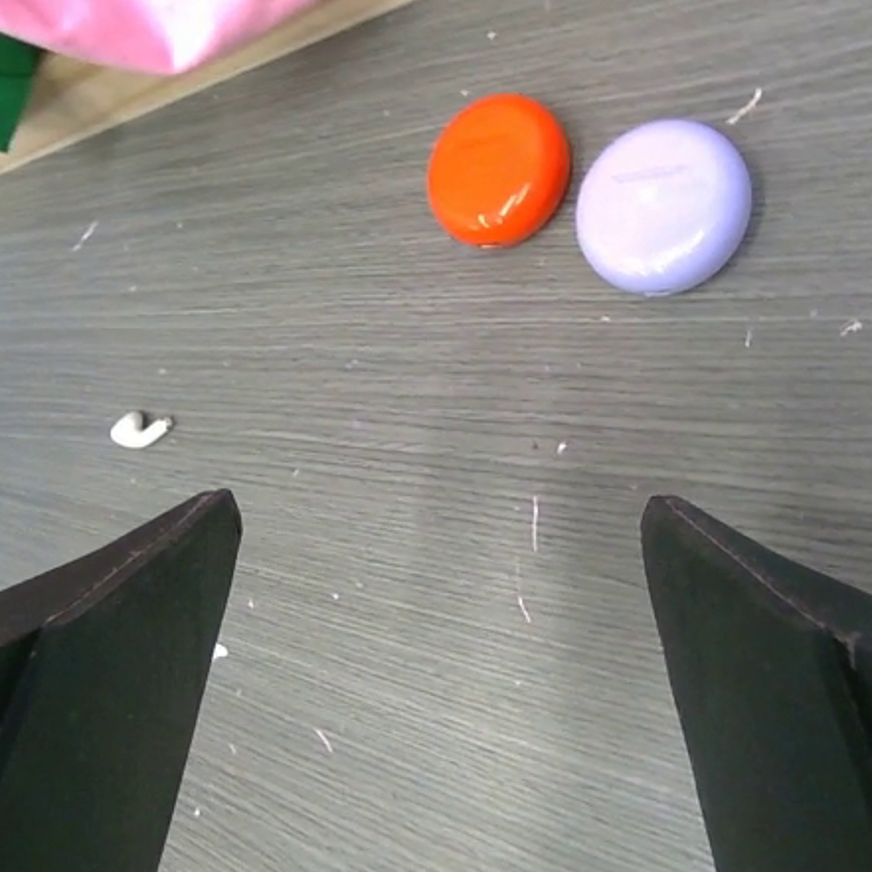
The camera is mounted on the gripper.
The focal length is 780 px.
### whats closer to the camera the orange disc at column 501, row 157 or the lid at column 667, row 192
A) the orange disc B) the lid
B

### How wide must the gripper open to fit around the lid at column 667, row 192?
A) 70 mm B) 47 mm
B

